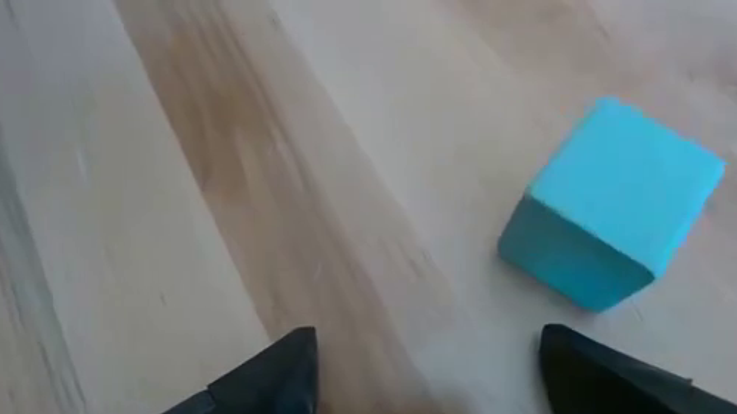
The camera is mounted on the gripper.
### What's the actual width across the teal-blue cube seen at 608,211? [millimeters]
28 mm

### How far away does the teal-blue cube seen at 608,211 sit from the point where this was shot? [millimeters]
88 mm

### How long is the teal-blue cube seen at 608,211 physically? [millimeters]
39 mm

